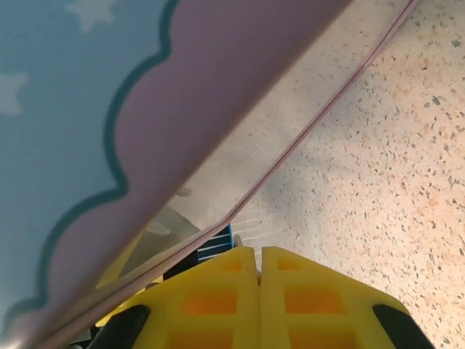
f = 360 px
- the tin near column 98, row 47 z distance from camera (cm): 5
- Image up/down needed from the tool axis for the tin near column 98, row 47: up
